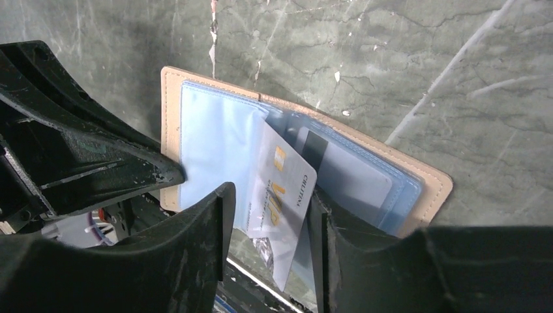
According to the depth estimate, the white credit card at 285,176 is fourteen centimetres from the camera.
